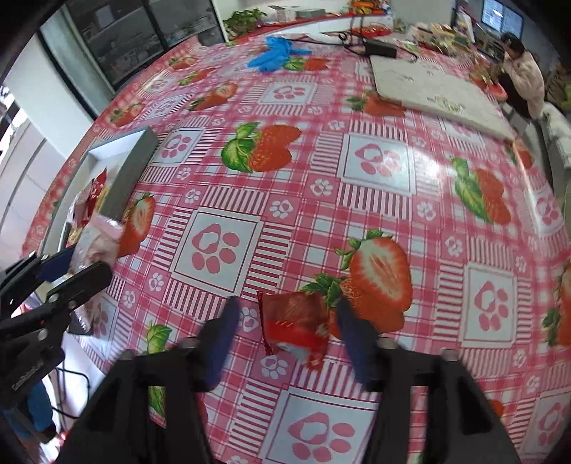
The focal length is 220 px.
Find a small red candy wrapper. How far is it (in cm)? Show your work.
Position in the image: (296, 325)
Edges: (262, 332), (328, 330)
Size in pixels = sqrt((328 - 262)^2 + (332 - 330)^2) = 66 px
Physical size: about 4.5 cm
Distance from the camera = focal length * physical size / size in pixels = 220 * 4.5 / 66 = 15.0 cm
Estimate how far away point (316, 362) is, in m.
0.14
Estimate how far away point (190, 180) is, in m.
0.22
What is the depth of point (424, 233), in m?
0.16
